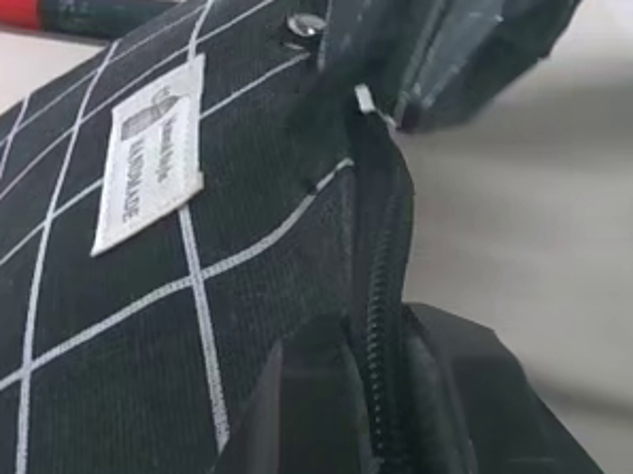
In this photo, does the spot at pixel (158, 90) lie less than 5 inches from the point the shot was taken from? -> no
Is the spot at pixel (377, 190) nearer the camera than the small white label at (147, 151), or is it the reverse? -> the spot at pixel (377, 190)
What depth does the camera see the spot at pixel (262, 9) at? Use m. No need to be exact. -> around 0.20 meters
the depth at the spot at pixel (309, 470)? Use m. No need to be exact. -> around 0.06 meters
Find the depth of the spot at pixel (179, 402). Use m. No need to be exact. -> around 0.12 meters
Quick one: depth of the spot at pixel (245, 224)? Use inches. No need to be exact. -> around 5 inches
